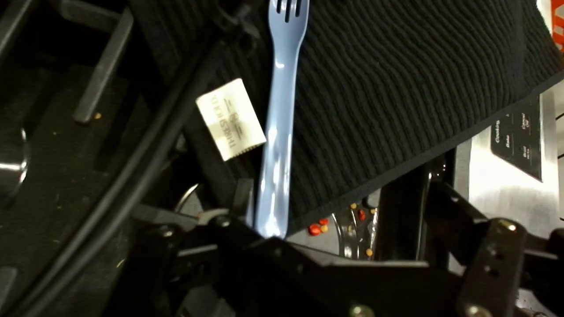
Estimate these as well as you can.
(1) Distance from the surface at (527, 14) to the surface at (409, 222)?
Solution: 23.2 centimetres.
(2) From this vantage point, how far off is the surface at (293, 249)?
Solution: 9.3 centimetres.
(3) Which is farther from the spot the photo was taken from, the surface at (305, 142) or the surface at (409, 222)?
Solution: The surface at (409, 222).
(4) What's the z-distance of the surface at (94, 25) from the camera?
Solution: 21.8 centimetres.
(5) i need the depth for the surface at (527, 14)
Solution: 30.2 centimetres.
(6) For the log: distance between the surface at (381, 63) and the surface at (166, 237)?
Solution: 17.8 centimetres.
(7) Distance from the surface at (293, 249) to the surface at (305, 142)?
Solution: 10.7 centimetres.
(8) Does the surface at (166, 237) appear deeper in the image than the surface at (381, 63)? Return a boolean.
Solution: False
